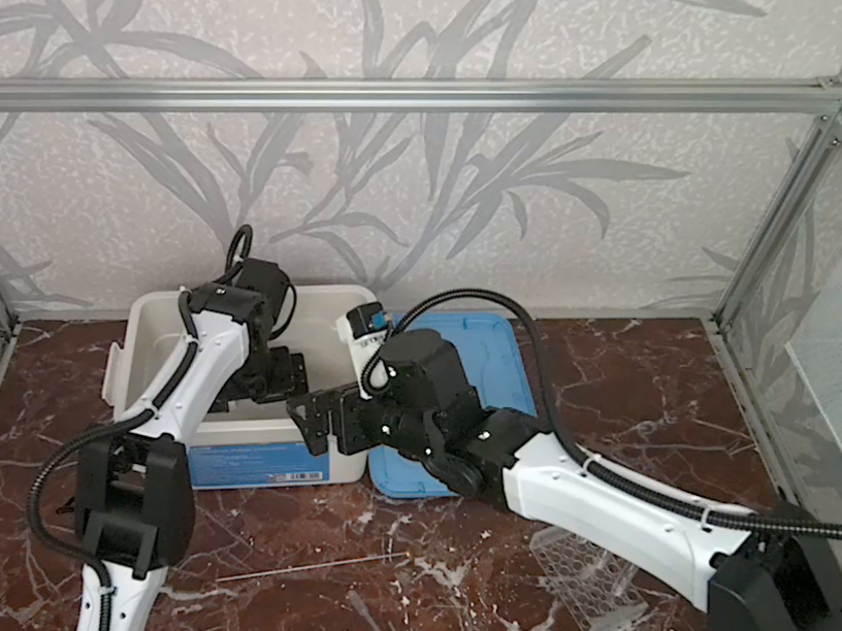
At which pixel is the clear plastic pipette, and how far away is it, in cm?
(353, 597), 93.1 cm
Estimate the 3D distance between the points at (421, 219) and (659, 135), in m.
0.345
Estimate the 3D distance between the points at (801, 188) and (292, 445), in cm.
79.5
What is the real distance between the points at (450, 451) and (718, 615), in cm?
24.3
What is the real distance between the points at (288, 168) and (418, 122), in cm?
19.2
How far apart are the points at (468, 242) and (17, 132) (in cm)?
67.0
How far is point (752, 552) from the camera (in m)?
0.513
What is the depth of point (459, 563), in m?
0.964
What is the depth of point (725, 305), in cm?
125.2
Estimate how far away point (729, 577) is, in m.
0.471
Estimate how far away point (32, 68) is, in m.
0.958
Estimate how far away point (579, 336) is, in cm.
122.1
